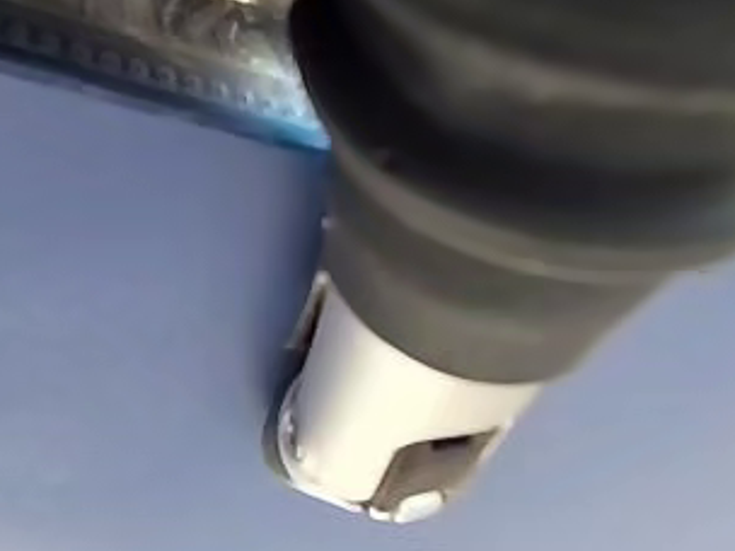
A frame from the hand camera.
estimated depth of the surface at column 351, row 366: 7.6 centimetres
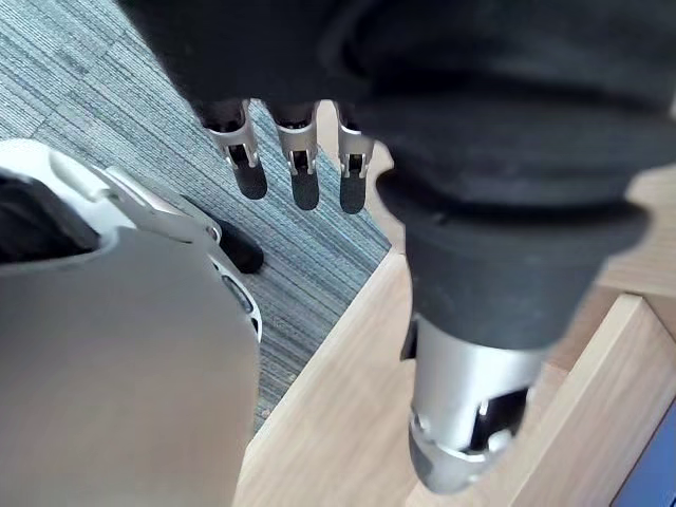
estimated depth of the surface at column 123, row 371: 10.6 centimetres
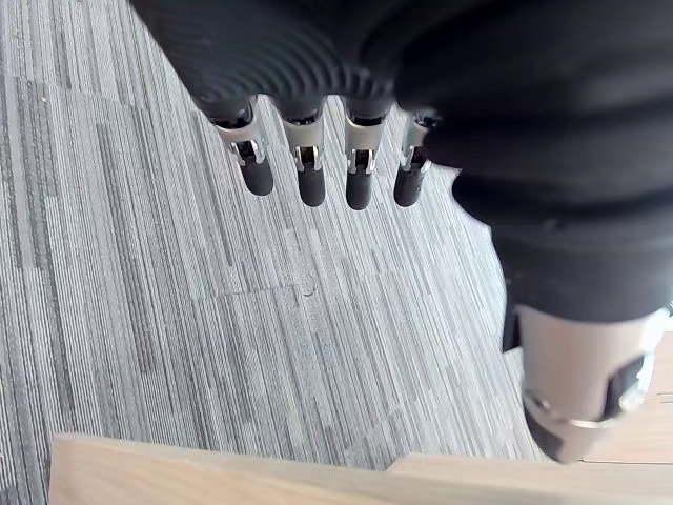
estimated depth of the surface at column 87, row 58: 70.6 centimetres
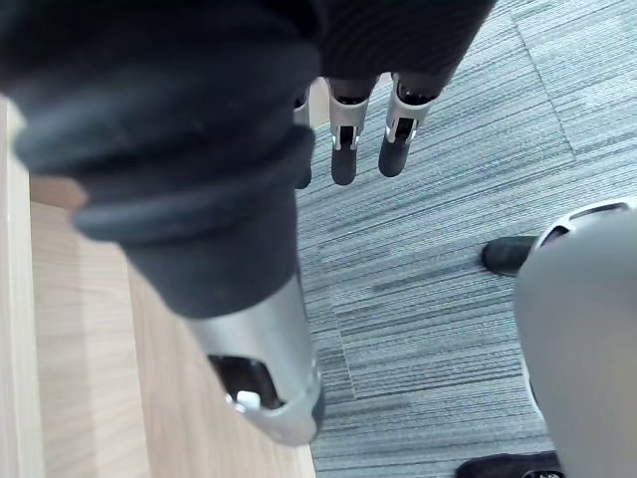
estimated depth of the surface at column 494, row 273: 51.2 centimetres
